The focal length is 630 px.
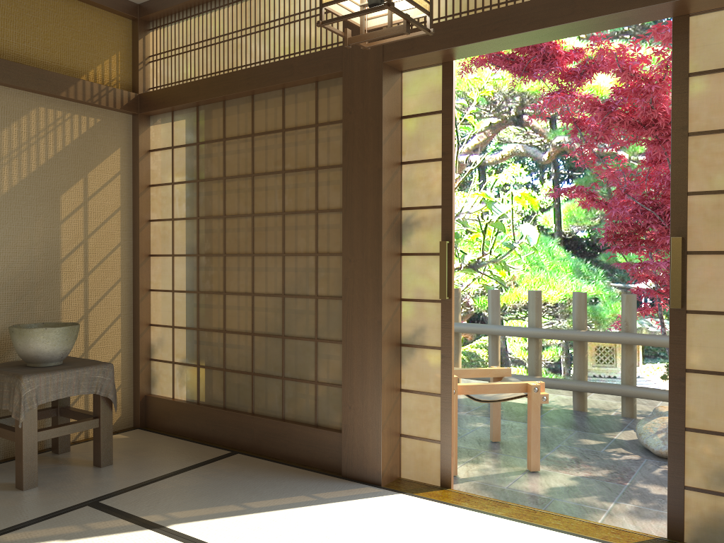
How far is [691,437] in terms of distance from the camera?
2658mm

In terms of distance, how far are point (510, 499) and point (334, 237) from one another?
5.70 feet

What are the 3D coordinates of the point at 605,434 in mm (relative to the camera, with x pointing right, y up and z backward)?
(1824, -1221, -4696)

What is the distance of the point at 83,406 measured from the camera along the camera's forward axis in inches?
164

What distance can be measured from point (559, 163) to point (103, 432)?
716cm

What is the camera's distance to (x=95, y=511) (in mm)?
2952

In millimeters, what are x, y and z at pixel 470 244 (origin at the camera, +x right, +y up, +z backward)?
(1584, 397, -9152)

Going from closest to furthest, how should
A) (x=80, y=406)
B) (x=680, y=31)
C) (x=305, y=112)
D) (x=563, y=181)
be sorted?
(x=680, y=31)
(x=305, y=112)
(x=80, y=406)
(x=563, y=181)

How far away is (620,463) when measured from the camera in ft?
13.2

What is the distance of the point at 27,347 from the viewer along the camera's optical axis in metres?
3.39

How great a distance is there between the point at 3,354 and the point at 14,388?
66 cm

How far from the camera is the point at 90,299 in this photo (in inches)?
166

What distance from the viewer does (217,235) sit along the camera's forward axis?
4119 mm

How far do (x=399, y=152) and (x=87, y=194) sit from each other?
7.17 ft

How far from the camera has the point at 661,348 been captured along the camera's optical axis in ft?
27.3

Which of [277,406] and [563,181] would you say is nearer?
[277,406]

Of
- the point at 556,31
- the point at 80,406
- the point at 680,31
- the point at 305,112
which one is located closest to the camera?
the point at 680,31

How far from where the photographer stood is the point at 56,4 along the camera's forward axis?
3998 mm

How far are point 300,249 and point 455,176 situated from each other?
5.87 m

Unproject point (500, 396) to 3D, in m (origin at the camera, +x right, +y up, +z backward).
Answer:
(0.89, -0.80, -4.01)

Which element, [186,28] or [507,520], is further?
[186,28]

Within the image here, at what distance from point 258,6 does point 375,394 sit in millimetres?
2471

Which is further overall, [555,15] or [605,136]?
[605,136]
